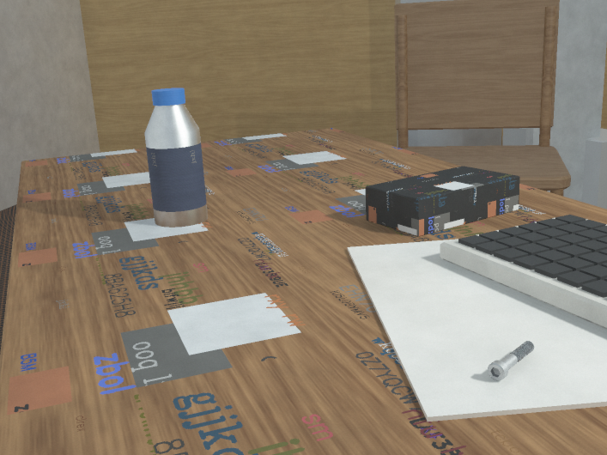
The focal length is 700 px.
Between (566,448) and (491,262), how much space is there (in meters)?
0.194

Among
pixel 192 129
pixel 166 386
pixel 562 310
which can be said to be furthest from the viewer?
pixel 192 129

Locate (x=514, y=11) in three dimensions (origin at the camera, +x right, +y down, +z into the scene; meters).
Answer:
(0.548, -0.560, 1.833)

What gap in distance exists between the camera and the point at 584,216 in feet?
2.043

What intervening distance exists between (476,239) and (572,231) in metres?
0.073

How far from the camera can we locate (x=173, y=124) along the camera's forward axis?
0.637 m

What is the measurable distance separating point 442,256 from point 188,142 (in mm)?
261

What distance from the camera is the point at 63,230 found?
668mm

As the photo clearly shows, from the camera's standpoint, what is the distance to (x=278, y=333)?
1.373 feet

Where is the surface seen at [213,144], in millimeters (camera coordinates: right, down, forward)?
(-144, -133, 1122)

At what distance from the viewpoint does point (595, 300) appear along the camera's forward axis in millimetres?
402

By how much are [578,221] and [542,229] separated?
1.46 inches

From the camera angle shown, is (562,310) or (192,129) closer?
(562,310)

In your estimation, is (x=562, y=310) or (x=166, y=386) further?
(x=562, y=310)

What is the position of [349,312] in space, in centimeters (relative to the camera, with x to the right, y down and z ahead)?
(2.9, 5.4, 44.4)

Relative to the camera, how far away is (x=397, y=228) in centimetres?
61.2

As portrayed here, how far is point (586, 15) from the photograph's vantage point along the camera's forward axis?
2442 mm

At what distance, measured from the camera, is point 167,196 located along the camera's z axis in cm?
65.1

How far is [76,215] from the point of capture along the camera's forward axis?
720 mm

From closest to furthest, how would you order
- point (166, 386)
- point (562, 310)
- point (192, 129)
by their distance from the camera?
point (166, 386) < point (562, 310) < point (192, 129)

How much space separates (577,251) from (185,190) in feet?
1.138

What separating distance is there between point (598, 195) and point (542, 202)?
2.057 meters

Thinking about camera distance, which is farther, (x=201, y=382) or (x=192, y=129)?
(x=192, y=129)
